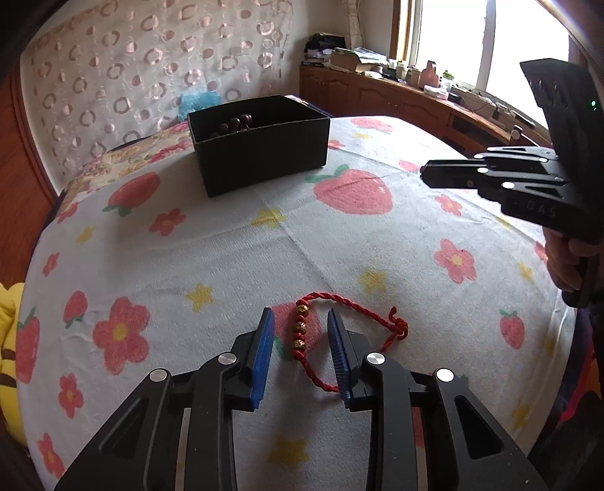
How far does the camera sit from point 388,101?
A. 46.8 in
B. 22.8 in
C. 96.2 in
A

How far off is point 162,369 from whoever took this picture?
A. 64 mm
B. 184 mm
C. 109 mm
A

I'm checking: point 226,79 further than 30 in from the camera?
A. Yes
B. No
A

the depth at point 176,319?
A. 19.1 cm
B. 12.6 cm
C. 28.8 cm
B

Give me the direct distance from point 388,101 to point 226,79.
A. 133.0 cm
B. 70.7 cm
A

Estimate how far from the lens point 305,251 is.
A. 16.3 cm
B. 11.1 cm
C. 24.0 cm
A

